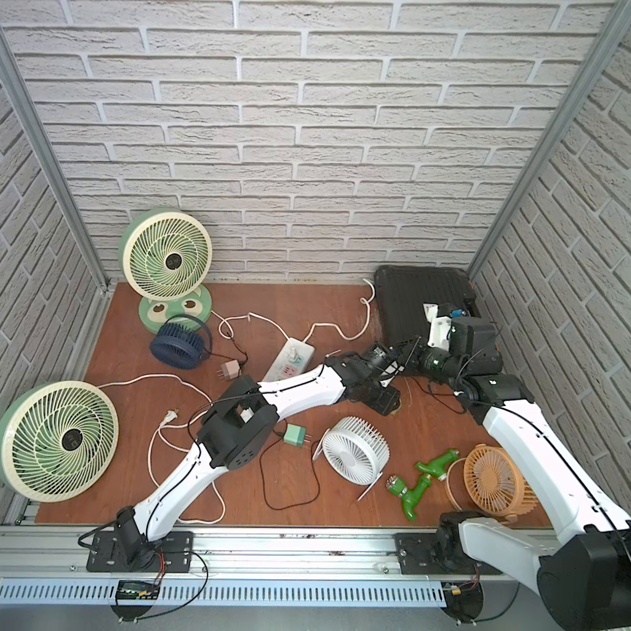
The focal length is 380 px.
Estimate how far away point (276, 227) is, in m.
1.105
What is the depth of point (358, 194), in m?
1.028
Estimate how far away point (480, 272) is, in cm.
118.8
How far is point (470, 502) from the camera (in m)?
0.803
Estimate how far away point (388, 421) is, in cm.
93.7
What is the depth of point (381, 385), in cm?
84.2
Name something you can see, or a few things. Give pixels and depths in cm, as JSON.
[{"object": "green fan at back", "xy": [166, 253], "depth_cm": 93.0}, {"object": "white desk fan", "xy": [355, 450], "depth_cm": 76.7}, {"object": "navy blue desk fan", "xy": [176, 345], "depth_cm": 92.9}]
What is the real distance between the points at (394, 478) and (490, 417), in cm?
33.6
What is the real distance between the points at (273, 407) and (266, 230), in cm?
66.1
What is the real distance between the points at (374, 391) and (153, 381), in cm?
56.0
